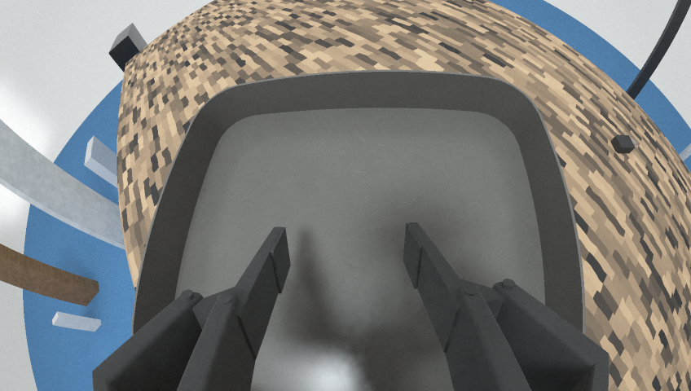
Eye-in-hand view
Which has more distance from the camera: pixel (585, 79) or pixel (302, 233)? Pixel (585, 79) is the more distant one.
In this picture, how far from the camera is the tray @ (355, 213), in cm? Around 16.1 centimeters.
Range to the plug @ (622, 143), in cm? The camera is 13.9 centimeters from the plug @ (622, 143).
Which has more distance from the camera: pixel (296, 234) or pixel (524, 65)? Pixel (524, 65) is further.
